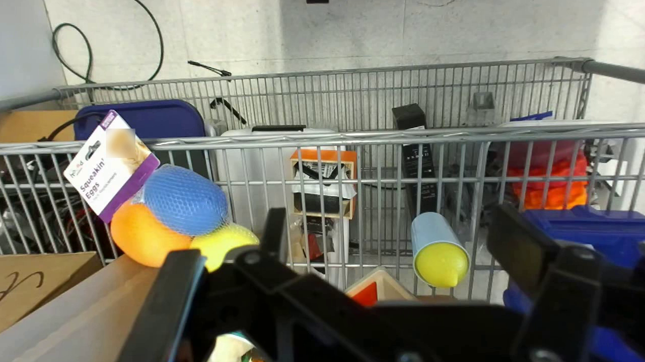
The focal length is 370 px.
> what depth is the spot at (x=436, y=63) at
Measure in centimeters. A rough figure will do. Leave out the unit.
100
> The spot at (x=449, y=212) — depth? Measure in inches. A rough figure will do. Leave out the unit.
38
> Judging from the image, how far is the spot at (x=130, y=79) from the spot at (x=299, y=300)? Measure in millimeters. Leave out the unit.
1196
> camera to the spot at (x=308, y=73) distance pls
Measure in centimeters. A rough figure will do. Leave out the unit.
99
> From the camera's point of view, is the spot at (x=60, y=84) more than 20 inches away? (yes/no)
yes
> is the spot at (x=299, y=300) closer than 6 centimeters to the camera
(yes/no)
no
